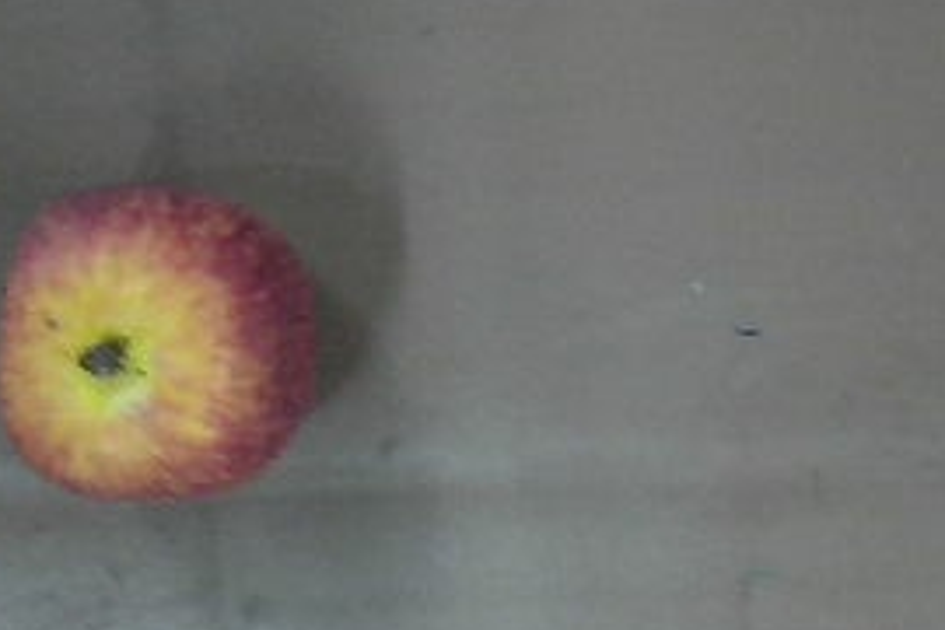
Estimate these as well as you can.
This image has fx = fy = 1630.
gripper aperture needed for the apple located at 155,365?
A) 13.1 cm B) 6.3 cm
B) 6.3 cm
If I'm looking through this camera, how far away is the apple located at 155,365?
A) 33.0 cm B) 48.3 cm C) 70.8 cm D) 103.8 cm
A) 33.0 cm
